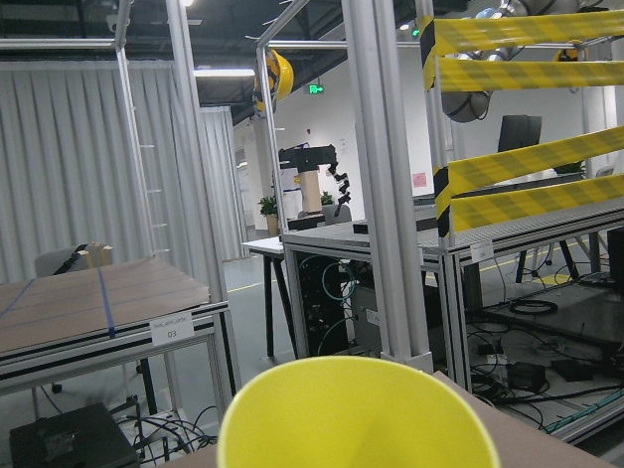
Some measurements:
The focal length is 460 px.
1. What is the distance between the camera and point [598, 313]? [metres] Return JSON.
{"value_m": 2.586}
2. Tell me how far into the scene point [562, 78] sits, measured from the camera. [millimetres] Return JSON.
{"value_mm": 1458}
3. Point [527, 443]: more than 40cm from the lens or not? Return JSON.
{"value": false}
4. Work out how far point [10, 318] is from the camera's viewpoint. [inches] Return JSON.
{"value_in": 43.9}
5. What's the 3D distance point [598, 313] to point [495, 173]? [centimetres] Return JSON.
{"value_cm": 176.1}
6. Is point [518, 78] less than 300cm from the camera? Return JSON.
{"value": true}
